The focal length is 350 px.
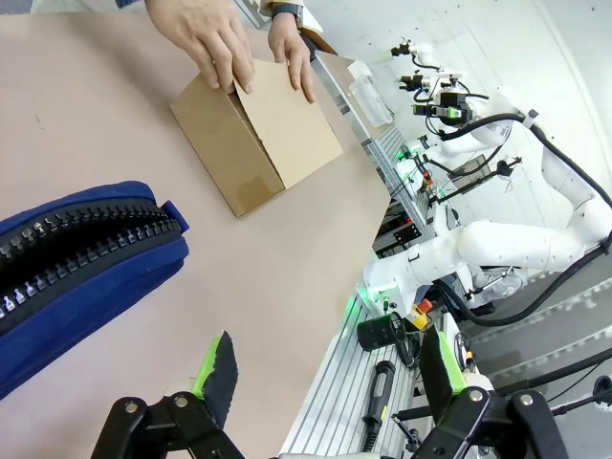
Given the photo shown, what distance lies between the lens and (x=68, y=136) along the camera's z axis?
0.281 meters

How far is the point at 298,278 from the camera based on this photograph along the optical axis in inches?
19.84

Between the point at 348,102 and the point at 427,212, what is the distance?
2.983 feet

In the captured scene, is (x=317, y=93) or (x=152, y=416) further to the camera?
(x=317, y=93)

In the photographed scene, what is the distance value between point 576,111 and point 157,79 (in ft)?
11.811

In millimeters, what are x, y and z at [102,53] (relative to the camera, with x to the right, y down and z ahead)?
(-261, -234, 349)

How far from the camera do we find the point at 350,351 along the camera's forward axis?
0.789 metres

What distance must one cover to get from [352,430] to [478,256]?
0.511 m

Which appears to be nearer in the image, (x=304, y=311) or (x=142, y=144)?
(x=142, y=144)

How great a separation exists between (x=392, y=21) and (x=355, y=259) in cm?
289.2

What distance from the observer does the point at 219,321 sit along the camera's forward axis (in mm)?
356

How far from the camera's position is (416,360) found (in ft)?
3.342

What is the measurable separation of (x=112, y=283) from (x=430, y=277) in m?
0.854

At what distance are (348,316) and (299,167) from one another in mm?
510

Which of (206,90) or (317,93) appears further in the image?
(317,93)

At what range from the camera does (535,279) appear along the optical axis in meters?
3.264

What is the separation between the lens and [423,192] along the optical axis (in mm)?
2190

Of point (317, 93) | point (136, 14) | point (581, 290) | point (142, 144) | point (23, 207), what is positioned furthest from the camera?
point (581, 290)

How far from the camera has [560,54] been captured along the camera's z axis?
227.7 centimetres

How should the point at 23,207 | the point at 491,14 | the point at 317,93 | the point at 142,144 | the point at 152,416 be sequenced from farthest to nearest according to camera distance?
the point at 491,14
the point at 317,93
the point at 142,144
the point at 23,207
the point at 152,416

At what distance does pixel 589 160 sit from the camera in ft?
8.480

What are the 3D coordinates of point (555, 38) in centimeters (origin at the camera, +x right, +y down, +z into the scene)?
(230.4, -181.4, 222.5)

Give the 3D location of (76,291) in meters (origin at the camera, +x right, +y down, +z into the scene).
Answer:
(-0.131, 0.032, 0.167)
